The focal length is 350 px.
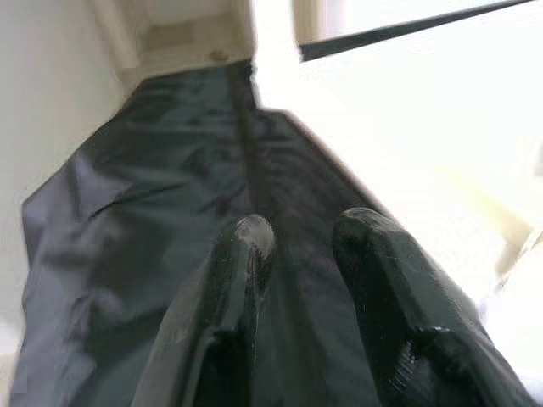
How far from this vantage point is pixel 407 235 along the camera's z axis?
3.03 inches

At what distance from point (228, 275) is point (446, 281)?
0.042m

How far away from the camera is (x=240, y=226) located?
86 millimetres

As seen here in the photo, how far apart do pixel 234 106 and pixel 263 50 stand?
7.3cm

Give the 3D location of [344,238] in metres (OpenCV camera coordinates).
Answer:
(0.018, 0.010, 0.092)

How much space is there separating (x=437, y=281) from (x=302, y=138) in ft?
0.946

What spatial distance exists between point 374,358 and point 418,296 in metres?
0.019

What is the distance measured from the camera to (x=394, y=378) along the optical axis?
6.4 centimetres

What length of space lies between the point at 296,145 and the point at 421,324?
0.934 feet

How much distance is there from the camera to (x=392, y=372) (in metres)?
0.065

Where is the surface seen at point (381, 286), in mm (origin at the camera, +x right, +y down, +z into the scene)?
(21, 17, 69)

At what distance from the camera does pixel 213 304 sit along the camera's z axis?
6.2 cm

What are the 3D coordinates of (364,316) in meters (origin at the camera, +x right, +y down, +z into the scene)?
(0.020, 0.025, 0.077)

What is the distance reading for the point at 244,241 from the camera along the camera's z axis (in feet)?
0.256

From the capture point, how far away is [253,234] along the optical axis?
8.3cm

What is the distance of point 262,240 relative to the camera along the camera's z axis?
86 mm

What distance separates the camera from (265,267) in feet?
0.284
